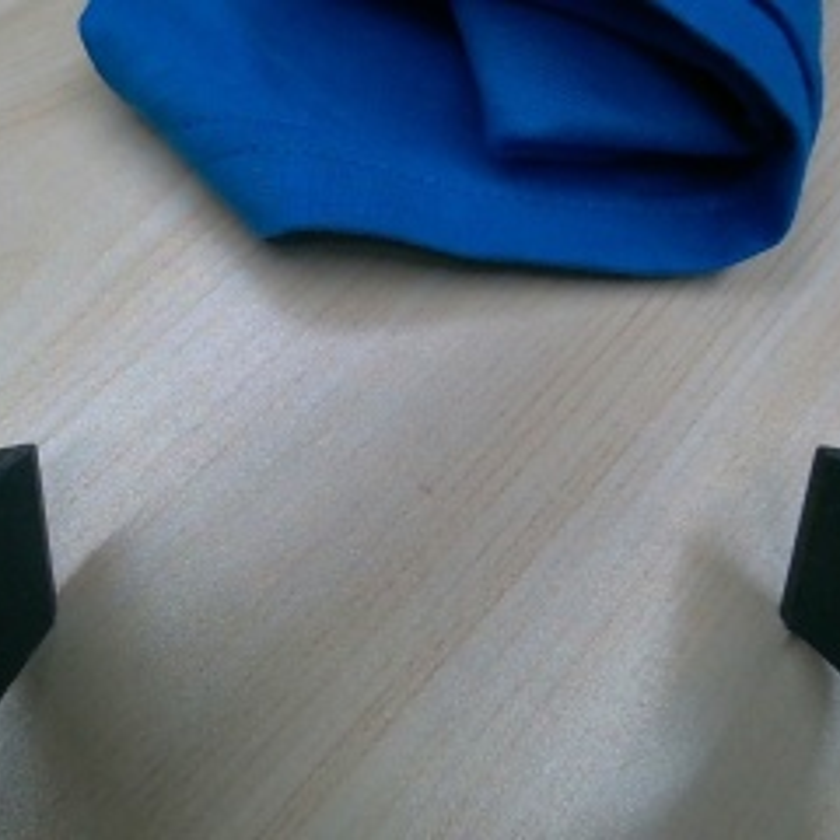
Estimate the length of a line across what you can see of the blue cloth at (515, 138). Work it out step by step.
Real span ~ 9.4 cm
Opposite edges: (166, 138), (813, 138)
Span in the image = 813 - 166 = 647 px
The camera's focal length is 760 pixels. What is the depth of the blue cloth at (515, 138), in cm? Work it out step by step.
Depth = focal length * real span / span in the image = 760 * 9.4 / 647 = 11.0 cm
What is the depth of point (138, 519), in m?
0.103
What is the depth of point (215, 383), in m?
0.112
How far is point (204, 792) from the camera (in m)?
0.088
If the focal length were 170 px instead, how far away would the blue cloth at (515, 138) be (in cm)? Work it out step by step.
Depth = focal length * real span / span in the image = 170 * 9.4 / 647 = 2.5 cm
